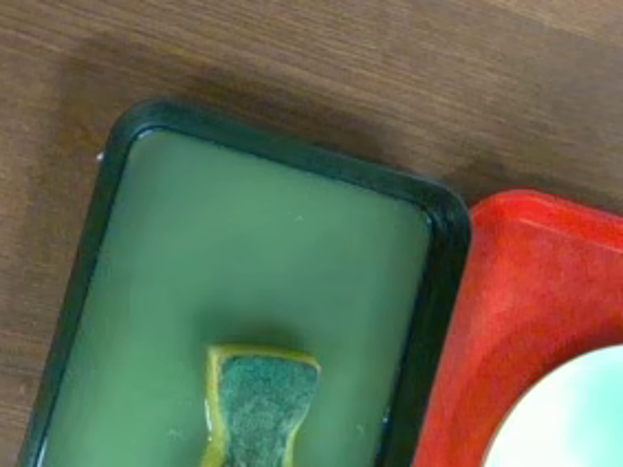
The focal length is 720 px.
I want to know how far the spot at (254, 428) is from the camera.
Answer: 14 in or so.
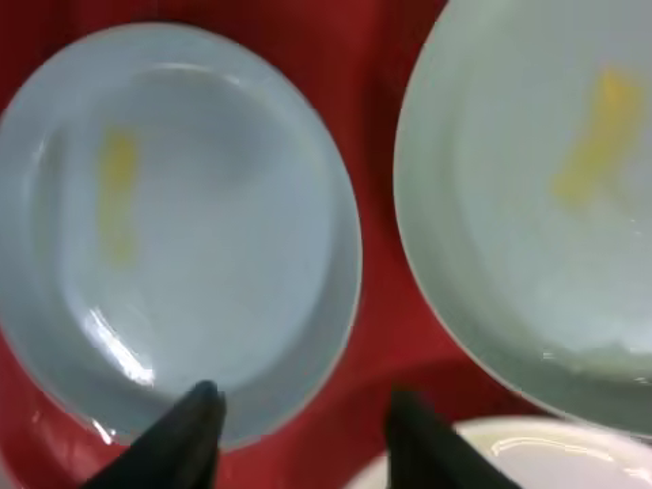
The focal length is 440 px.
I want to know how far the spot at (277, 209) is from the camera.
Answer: 8 in or so.
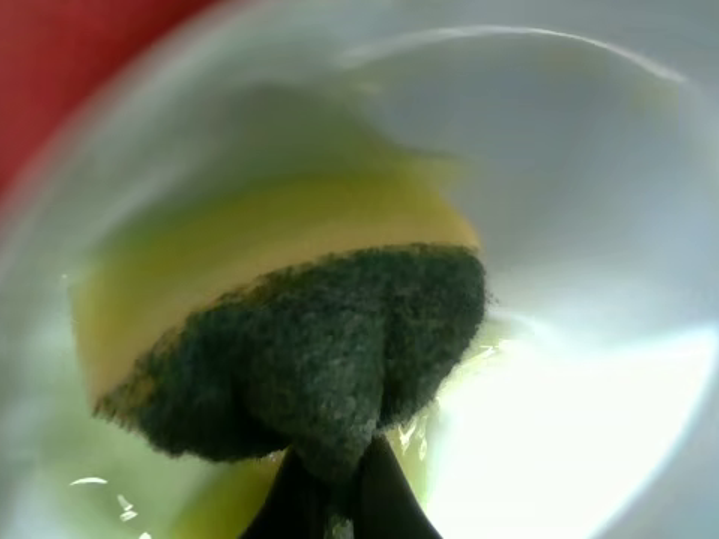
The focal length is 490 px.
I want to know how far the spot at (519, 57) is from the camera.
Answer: 3 in or so.
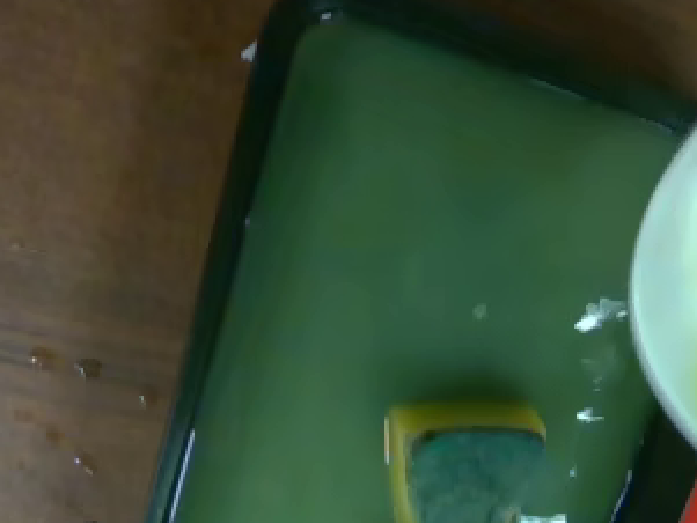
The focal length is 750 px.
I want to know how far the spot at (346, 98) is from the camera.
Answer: 10 in or so.
